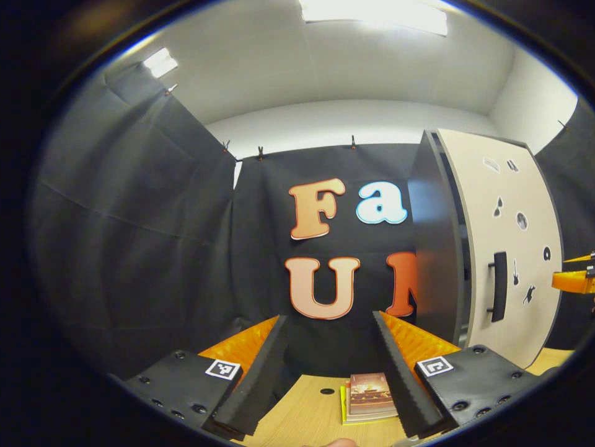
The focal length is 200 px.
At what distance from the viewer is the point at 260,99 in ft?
5.93

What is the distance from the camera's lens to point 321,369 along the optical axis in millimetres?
658

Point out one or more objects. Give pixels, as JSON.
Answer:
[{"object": "desk", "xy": [310, 416]}, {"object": "books", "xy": [370, 395]}]

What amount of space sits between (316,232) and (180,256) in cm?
56.2

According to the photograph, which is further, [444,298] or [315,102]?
[315,102]

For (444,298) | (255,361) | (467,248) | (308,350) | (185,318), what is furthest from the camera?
(308,350)

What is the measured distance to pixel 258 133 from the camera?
1.80m

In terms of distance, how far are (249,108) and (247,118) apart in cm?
19.6

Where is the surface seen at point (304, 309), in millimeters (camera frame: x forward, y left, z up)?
(755, -19, -405)

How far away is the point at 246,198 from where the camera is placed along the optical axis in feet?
3.21

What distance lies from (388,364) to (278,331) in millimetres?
78

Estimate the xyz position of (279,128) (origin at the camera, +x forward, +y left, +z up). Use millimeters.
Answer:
(1749, 205, 1060)

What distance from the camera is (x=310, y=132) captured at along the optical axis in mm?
1649

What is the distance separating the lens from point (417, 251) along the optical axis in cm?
58.8

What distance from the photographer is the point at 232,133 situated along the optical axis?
6.244ft

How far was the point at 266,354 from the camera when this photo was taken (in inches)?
3.51

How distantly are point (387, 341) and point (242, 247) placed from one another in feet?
2.78

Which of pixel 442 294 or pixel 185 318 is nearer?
pixel 442 294
